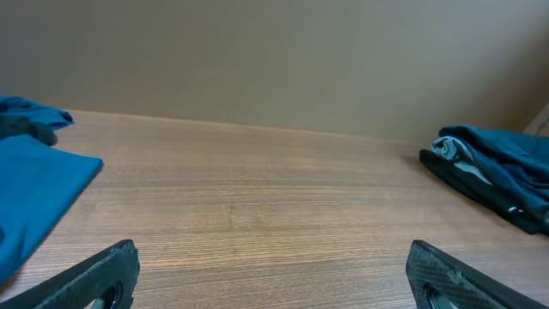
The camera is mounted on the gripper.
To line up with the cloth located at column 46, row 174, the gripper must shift left.
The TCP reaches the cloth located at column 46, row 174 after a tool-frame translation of 29.1 cm to the left, 10.5 cm down and 23.3 cm forward.
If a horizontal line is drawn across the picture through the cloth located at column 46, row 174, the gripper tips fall below it.
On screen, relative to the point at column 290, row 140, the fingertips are lower.
